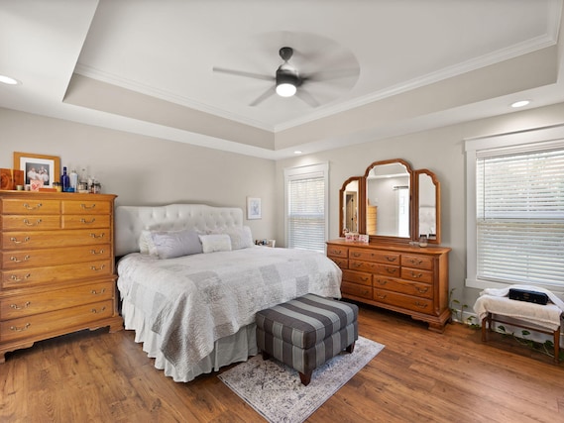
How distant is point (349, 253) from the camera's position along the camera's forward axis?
12.7 ft

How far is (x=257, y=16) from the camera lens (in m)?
2.02

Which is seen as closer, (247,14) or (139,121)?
(247,14)

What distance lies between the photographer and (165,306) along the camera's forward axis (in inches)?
87.3

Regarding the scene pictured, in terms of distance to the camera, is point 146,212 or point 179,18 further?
point 146,212

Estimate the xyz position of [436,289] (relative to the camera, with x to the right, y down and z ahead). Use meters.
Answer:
(1.80, 0.91, 3.12)

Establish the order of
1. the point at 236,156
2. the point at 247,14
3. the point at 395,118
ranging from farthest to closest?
the point at 236,156 → the point at 395,118 → the point at 247,14

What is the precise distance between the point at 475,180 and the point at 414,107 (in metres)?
1.17

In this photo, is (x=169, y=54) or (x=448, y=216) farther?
(x=448, y=216)

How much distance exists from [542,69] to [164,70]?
3.54 m

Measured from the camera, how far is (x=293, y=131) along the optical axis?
14.7ft

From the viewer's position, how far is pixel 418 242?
363cm

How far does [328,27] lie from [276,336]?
2564mm

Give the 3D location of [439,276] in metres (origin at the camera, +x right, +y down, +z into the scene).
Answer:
(1.85, 0.77, 3.13)

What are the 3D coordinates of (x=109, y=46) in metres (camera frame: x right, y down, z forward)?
(-1.51, -1.44, 2.38)

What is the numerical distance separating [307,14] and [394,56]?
1.05m

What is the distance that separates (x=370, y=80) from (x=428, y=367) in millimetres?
2957

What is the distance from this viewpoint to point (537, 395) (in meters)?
2.02

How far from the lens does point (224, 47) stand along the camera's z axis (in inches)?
95.0

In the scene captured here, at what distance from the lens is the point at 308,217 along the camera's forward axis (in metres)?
5.15

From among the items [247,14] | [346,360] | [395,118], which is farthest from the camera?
[395,118]

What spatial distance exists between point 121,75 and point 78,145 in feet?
3.58

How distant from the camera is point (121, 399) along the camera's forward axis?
2.02 m
